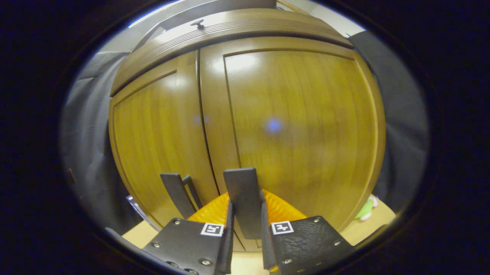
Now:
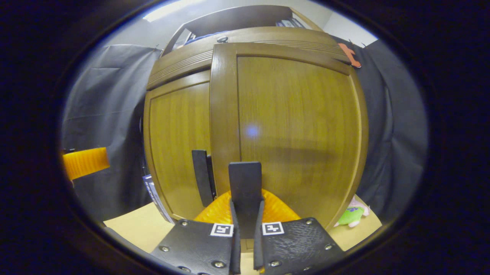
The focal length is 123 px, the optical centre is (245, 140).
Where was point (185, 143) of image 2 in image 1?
[153, 159]
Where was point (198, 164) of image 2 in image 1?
[173, 191]
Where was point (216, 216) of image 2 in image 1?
on the gripper
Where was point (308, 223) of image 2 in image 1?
on the gripper
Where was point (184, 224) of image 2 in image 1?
on the gripper
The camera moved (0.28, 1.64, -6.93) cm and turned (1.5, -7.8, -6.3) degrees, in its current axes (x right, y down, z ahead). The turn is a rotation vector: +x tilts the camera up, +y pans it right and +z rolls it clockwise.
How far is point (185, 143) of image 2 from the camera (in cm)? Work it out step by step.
In image 1: (153, 159)
Lens distortion: too large to triangulate
Depth ≈ 24.2 cm
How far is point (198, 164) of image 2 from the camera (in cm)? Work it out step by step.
In image 1: (173, 191)
Lens distortion: too large to triangulate
Depth ≈ 19.7 cm
